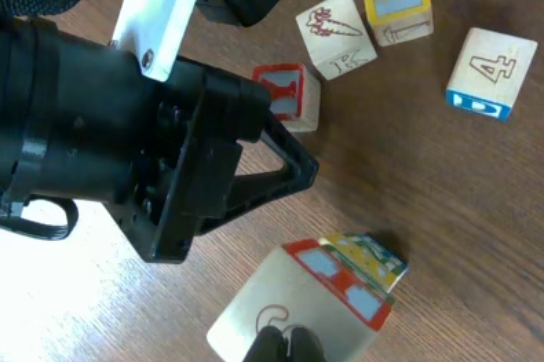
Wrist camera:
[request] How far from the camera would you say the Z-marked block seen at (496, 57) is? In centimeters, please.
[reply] The Z-marked block seen at (496, 57) sits 19.9 cm from the camera.
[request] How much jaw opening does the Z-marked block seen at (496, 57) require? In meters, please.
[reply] For the Z-marked block seen at (496, 57), the width is 0.028 m.
